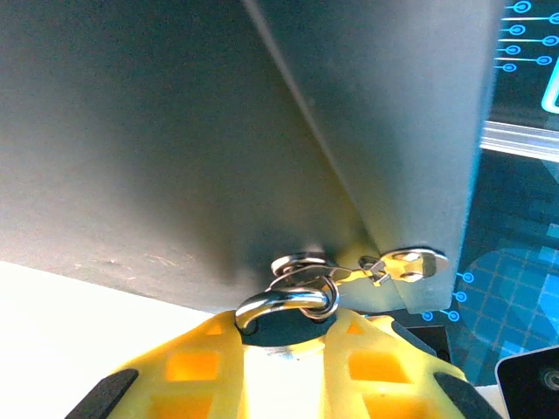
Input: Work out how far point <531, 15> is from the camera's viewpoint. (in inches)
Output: 16.4in
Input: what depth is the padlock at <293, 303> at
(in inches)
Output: 2.9in
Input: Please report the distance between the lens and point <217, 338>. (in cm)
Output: 7.5cm
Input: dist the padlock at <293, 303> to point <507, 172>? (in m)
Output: 0.707m
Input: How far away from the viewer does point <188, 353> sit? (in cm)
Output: 6.8cm
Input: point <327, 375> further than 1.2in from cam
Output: Yes
